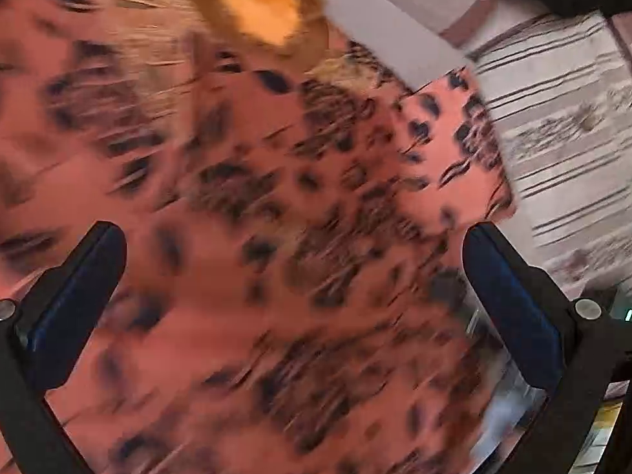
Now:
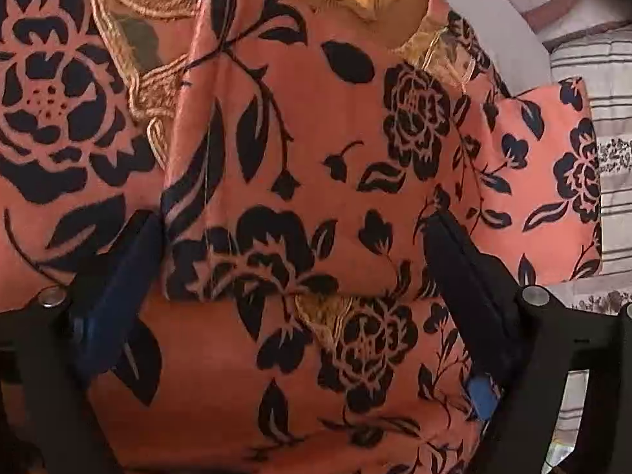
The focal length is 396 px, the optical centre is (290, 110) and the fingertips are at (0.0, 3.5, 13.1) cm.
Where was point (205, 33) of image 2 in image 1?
[184, 71]
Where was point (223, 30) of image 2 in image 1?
[194, 69]
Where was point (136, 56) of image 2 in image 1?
[148, 85]
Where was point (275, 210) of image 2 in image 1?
[236, 162]
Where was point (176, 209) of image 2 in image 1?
[180, 162]
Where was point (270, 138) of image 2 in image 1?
[229, 125]
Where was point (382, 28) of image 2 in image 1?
[295, 59]
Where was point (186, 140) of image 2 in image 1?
[182, 126]
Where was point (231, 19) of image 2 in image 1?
[197, 62]
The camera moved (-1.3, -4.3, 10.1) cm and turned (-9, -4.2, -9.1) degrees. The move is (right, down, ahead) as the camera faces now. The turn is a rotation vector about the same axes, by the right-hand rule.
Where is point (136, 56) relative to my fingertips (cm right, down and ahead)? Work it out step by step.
Same point in image 1: (148, 85)
Lens distortion: small
Corrected for the turn = (148, 85) rotated by (9, 4.2, 9.1) degrees = (187, 3)
Disparity in y = 3 − 56 = -53 px
Pixels from centre = 3 − 110 = -107 px
Depth = (focal length × move down − pixels from centre × move ahead) ÷ disparity = (396 × (-4.3) − (-107) × 10.1) ÷ (-53) = (-1702.8 − (-1080.7)) ÷ (-53) = -622.1 ÷ (-53) = 11.7 cm
Right of the camera ≈ -4.9 cm
Down from the camera ≈ -1.7 cm
From the fingertips = (right, down, depth) − fingertips = (-4.9, -1.7, 11.7) − (0.0, 3.5, 13.1) = (-4.9, -5.2, -1.4) cm
Between the fingers? no
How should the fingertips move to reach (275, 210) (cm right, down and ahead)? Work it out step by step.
Same point in image 1: (236, 162)
Lens distortion: small
Corrected for the turn = (236, 162) rotated by (9, 4.2, 9.1) degrees = (263, 93)
Disparity in y = 93 − 210 = -117 px
Pixels from centre = 93 − 110 = -17 px
Depth = (focal length × move down − pixels from centre × move ahead) ÷ disparity = (396 × (-4.3) − (-17) × 10.1) ÷ (-117) = (-1702.8 − (-171.7)) ÷ (-117) = -1531.1 ÷ (-117) = 13.1 cm
Right of the camera = (x − centre x) × depth ÷ focal length = (275 − 290) × 13.1 ÷ 396 = -0.5 cm
Down from the camera = (y − centre y) × depth ÷ focal length = (210 − 110) × 13.1 ÷ 396 = 3.3 cm
From the fingertips = (right, down, depth) − fingertips = (-0.5, 3.3, 13.1) − (0.0, 3.5, 13.1) = (-0.5, -0.2, 0.0) cm
Between the fingers? yes
